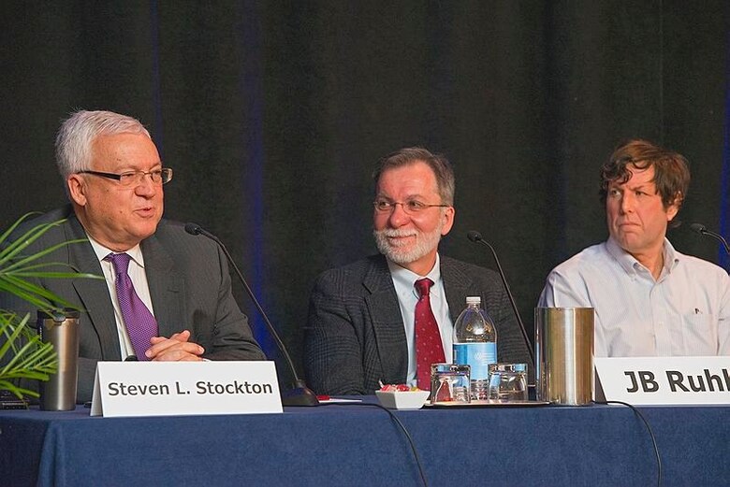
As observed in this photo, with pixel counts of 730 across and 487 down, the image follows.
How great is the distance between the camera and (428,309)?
6.61m

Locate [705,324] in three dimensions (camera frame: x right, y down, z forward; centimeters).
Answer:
(107, 26, 712)

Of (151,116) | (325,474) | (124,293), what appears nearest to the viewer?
(325,474)

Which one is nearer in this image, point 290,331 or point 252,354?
point 252,354

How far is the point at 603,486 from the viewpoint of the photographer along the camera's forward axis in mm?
4152

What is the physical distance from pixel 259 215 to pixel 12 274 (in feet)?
15.4

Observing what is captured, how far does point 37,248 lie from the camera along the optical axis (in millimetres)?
5711

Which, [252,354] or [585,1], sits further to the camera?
[585,1]

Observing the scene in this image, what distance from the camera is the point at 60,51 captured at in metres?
7.02

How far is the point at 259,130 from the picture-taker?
752 centimetres

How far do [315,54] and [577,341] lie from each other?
3.41 meters

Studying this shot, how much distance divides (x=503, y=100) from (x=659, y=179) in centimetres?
119

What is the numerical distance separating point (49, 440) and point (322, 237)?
4.22 meters

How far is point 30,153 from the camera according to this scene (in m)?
6.91

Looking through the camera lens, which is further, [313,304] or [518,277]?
[518,277]

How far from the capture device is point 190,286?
6.09 meters

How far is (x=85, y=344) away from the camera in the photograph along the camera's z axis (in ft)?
18.3

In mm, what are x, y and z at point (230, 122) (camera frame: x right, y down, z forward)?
(-438, -394, 7426)

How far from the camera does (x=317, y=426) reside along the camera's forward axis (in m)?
3.83

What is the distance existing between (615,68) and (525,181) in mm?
604

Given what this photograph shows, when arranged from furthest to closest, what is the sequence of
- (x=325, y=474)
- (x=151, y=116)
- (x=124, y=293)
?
(x=151, y=116), (x=124, y=293), (x=325, y=474)

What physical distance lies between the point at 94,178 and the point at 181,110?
1392 millimetres

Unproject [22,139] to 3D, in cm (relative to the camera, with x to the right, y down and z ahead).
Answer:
(-104, -31, 689)
